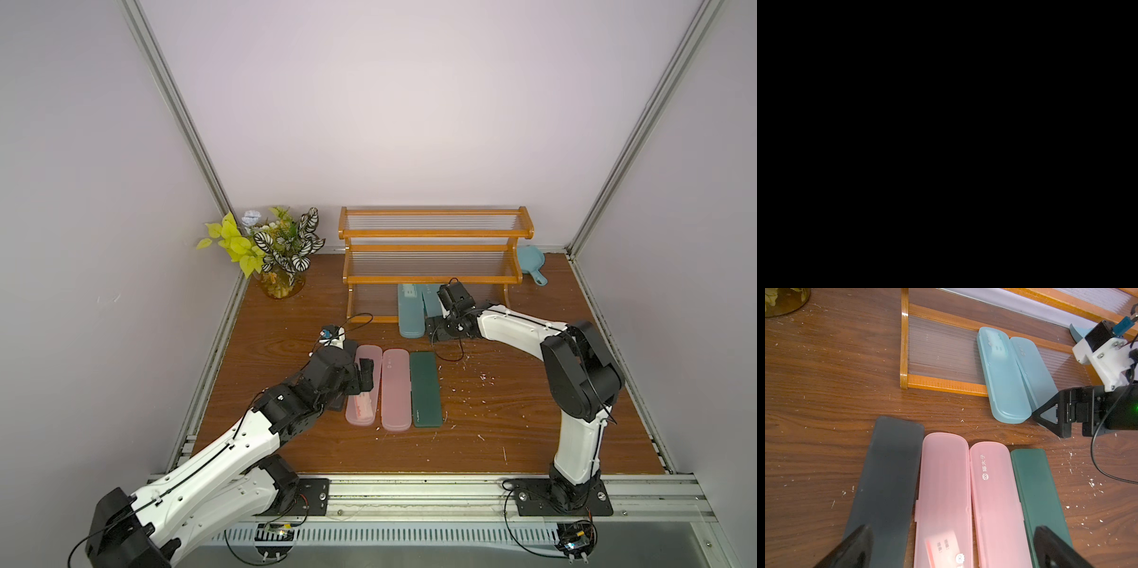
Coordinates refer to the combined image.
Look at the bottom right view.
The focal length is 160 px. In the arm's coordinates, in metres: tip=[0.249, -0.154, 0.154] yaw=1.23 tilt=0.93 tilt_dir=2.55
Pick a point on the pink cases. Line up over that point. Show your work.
Pink cases: pixel (942, 482)
Where the gripper would land: (928, 520)
Gap right in the picture ~ 0.016 m
Gap up in the picture ~ 0.045 m
Picture right, in the arm's axes = (cos(yaw), sin(yaw)) = (cos(1.23), sin(1.23)) = (0.334, 0.942)
Picture up, in the arm's axes = (-sin(yaw), cos(yaw)) = (-0.942, 0.334)
Move = gap right * picture right + gap up * picture up = 0.016 * (0.334, 0.942) + 0.045 * (-0.942, 0.334) = (-0.037, 0.030) m
Target = tip + move = (0.249, -0.154) + (-0.037, 0.030) = (0.212, -0.124) m
Length of the move = sqrt((-0.037)**2 + 0.030**2) = 0.048 m
Lined up to begin with (within 0.02 m)? 0.048 >= 0.02, so no
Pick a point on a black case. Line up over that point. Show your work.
Black case: pixel (889, 482)
Where the gripper would land: (928, 520)
Gap right in the picture ~ -0.053 m
Gap up in the picture ~ 0.041 m
Picture right, in the arm's axes = (cos(yaw), sin(yaw)) = (cos(1.23), sin(1.23)) = (0.334, 0.942)
Picture up, in the arm's axes = (-sin(yaw), cos(yaw)) = (-0.942, 0.334)
Move = gap right * picture right + gap up * picture up = -0.053 * (0.334, 0.942) + 0.041 * (-0.942, 0.334) = (-0.056, -0.036) m
Target = tip + move = (0.249, -0.154) + (-0.056, -0.036) = (0.193, -0.190) m
Length of the move = sqrt((-0.056)**2 + (-0.036)**2) = 0.067 m
Lined up to begin with (within 0.02 m)? 0.067 >= 0.02, so no
